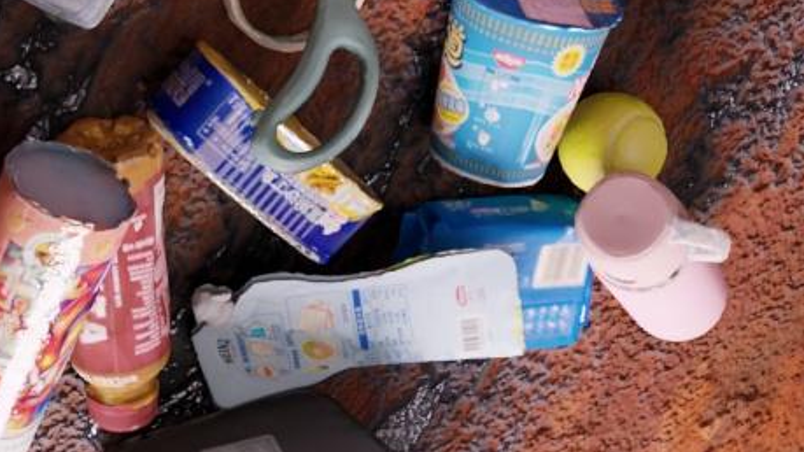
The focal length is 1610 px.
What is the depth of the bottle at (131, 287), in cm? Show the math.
Opposite edges: (111, 117), (133, 430)
True size across the view ≈ 17.1 cm
Size in pixels = sqrt((133 - 111)^2 + (430 - 117)^2) = 314 px
Distance from the camera = focal length * true size / size in pixels = 1610 * 17.1 / 314 = 87.7 cm
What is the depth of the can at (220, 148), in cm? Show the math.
Opposite edges: (170, 73), (349, 239)
True size across the view ≈ 13.3 cm
Size in pixels = sqrt((349 - 170)^2 + (239 - 73)^2) = 244 px
Distance from the camera = focal length * true size / size in pixels = 1610 * 13.3 / 244 = 87.8 cm
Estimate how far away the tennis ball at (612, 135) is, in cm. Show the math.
Opposite edges: (558, 142), (668, 142)
True size across the view ≈ 6.7 cm
Size in pixels = 668 - 558 = 110 px
Distance from the camera = focal length * true size / size in pixels = 1610 * 6.7 / 110 = 98.1 cm
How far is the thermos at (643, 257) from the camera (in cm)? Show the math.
Opposite edges: (581, 199), (723, 311)
True size across the view ≈ 11.0 cm
Size in pixels = sqrt((723 - 581)^2 + (311 - 199)^2) = 181 px
Distance from the camera = focal length * true size / size in pixels = 1610 * 11.0 / 181 = 97.8 cm
